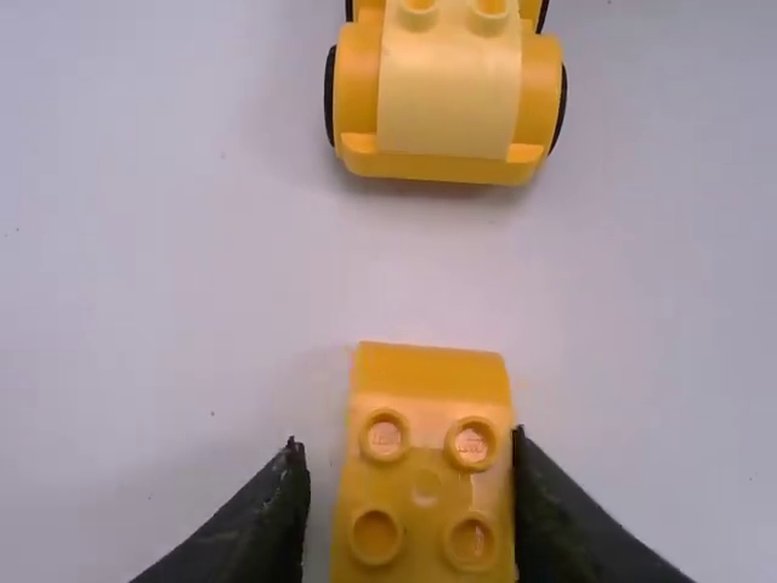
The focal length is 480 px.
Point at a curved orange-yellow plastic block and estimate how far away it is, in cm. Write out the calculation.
Pixel: (425, 498)
Endpoints: (345, 462), (511, 462)
Span in pixels = 511 - 345 = 166 px
Physical span ≈ 3.1 cm
Distance = focal length * physical span / span in pixels = 480 * 3.1 / 166 = 9.0 cm
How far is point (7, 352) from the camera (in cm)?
11.4
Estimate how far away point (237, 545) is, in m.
0.060
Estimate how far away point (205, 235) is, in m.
0.129
